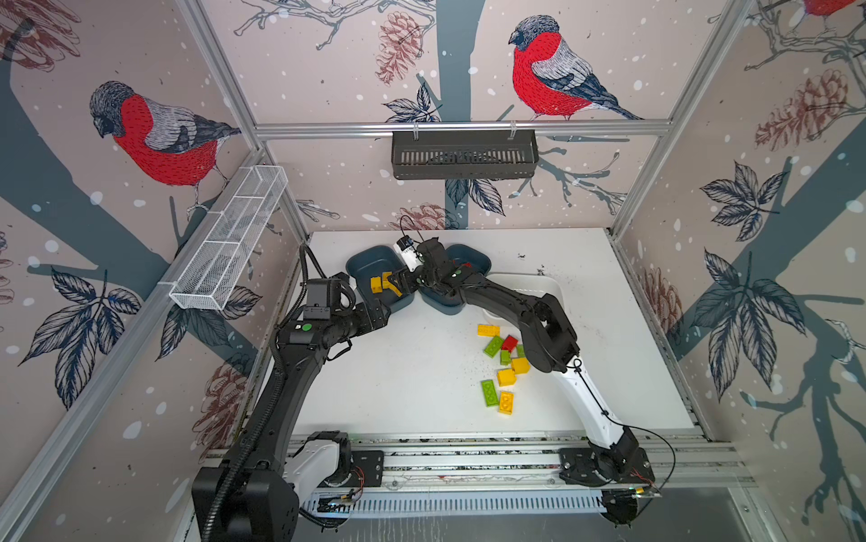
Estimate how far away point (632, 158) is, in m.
1.067
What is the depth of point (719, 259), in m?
0.797
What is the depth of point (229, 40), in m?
0.800
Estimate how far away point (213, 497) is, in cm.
37.5
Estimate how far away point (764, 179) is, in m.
0.677
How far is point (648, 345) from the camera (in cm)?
96.8
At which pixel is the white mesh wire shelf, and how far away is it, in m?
(229, 235), 0.810 m
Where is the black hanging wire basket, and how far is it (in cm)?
(416, 155), 97.4 cm
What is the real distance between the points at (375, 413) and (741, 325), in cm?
88.1
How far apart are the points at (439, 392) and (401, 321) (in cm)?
24.6
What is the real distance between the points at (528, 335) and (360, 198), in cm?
81.1
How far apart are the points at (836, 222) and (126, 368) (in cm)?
121.2
